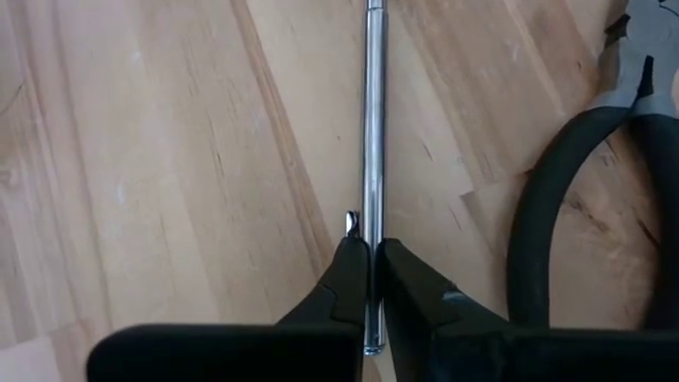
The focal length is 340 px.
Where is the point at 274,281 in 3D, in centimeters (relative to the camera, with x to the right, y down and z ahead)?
(-2.1, 2.8, 10.6)

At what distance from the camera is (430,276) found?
78 mm

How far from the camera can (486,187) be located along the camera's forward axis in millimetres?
95

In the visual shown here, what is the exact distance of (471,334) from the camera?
50 mm

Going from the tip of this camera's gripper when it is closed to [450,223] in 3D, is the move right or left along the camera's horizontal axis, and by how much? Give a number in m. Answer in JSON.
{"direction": "right", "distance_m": 0.020}

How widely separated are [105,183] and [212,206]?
36 mm

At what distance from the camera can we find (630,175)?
0.09 meters

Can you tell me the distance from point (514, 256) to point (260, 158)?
0.07m

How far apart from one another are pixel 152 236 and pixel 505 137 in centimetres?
11.1

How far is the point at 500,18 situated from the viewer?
0.10 meters

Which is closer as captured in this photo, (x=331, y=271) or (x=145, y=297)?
(x=331, y=271)

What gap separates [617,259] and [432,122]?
0.06 meters

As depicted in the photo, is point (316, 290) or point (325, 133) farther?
point (325, 133)

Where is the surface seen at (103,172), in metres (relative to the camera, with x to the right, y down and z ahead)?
(-0.077, -0.007, 0.110)

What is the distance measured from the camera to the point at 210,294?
0.11 meters

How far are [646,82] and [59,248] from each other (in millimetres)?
179

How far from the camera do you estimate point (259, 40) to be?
10.3cm

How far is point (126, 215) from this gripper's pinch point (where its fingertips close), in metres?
0.08

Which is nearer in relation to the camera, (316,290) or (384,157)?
(316,290)

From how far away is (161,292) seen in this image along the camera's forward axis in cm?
10.8

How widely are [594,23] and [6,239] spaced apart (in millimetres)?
191

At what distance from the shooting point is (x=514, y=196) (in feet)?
0.31

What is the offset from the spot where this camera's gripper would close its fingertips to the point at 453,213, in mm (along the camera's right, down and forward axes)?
(21, -13, -13)

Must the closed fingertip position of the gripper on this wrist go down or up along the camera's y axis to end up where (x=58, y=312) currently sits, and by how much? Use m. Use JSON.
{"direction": "down", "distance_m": 0.020}

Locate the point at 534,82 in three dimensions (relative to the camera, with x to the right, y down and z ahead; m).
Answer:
(0.054, -0.031, 0.096)
